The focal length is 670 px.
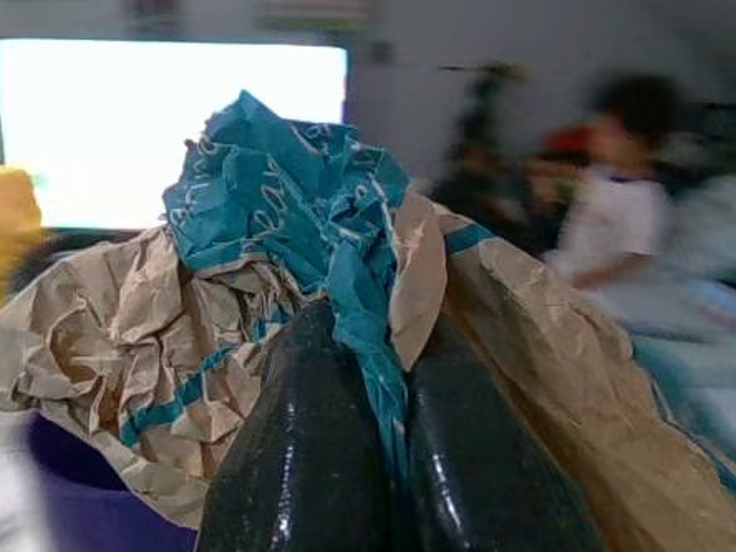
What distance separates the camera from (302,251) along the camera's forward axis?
0.379ft

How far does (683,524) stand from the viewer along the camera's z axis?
89 mm

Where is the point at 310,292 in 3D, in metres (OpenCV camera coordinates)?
(-0.010, 0.003, 0.113)

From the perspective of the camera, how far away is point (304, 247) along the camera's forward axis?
115 millimetres

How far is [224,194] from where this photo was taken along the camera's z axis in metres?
0.121

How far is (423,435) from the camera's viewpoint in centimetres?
6.4

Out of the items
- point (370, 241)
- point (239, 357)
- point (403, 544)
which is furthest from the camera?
point (239, 357)

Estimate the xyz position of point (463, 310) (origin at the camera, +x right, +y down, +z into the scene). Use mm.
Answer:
(15, 5, 108)

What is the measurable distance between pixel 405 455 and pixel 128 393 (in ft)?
0.228

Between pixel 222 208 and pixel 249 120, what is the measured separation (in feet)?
0.060

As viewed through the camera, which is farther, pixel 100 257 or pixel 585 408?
pixel 100 257

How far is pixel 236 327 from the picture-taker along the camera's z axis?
121 mm

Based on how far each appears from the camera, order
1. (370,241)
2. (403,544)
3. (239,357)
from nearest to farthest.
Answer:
1. (403,544)
2. (370,241)
3. (239,357)

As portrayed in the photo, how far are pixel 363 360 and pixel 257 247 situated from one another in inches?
1.99

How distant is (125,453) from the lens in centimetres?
11.9

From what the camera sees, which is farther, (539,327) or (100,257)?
(100,257)

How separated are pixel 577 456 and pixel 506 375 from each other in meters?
0.015

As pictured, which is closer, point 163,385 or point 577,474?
point 577,474

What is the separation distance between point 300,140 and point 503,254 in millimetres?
40

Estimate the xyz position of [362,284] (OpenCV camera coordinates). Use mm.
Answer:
(-1, 1, 81)

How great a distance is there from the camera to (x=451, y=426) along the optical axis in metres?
0.064

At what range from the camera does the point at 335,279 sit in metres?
0.082

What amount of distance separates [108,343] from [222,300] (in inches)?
0.94
